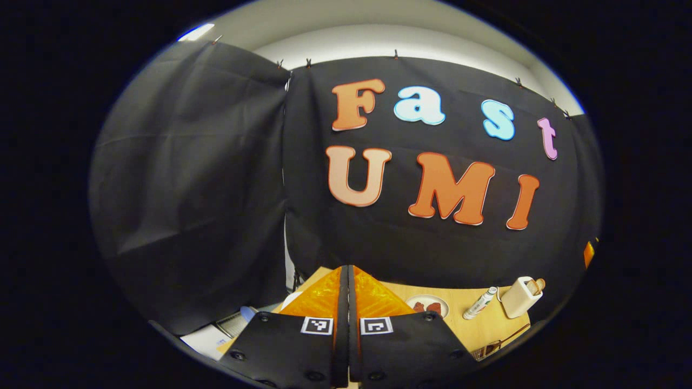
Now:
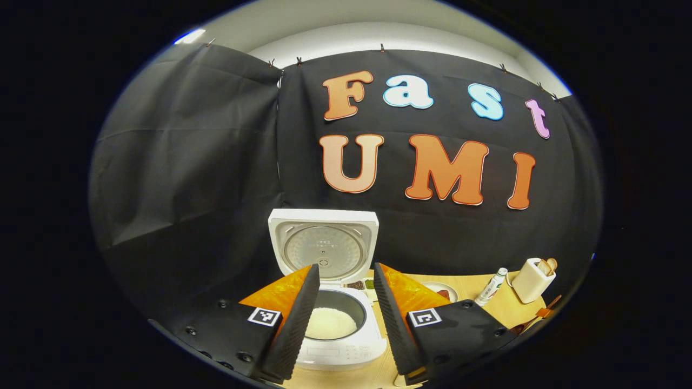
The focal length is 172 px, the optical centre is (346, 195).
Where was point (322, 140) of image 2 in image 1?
[329, 151]
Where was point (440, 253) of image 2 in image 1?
[437, 267]
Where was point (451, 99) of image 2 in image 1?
[463, 116]
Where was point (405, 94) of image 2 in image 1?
[417, 108]
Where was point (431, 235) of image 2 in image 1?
[429, 251]
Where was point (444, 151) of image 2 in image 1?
[451, 171]
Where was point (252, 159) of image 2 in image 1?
[257, 167]
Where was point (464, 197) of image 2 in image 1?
[465, 217]
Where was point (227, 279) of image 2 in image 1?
[230, 283]
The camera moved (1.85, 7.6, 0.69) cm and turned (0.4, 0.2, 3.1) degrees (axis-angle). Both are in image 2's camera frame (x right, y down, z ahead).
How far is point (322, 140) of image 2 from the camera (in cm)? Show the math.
Match in image 1: (329, 151)
Lens distortion: too large to triangulate
Estimated depth: about 85.3 cm
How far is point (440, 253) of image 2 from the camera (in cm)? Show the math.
Match in image 1: (437, 267)
Lens distortion: too large to triangulate
Estimated depth: about 70.9 cm
